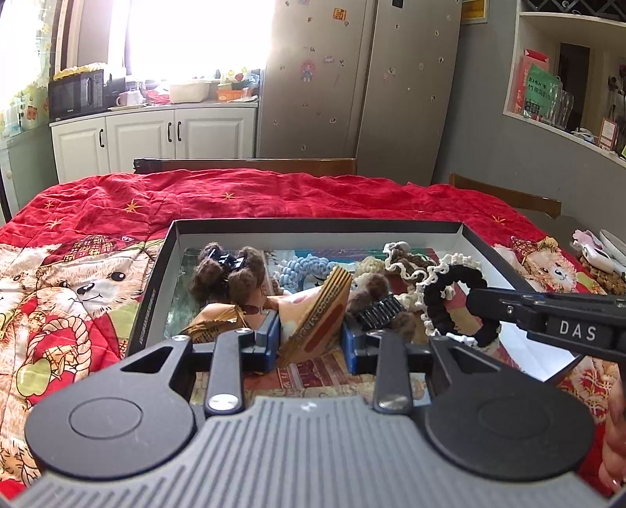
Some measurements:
How far from the camera would you say the black shallow box at 157,281 is? 18.7 centimetres.
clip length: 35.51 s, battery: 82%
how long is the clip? the clip is 35.51 seconds long.
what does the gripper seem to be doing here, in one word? picking
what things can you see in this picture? there's a shallow box with scrunchies and shiny wrappers in it, a table with a red patterned cloth, chairs, a fridge, white cabinets and a microwave.
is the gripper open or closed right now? the gripper is open, with its two fingers apart.
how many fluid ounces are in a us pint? there are 16 us fluid ounces in a us pint.
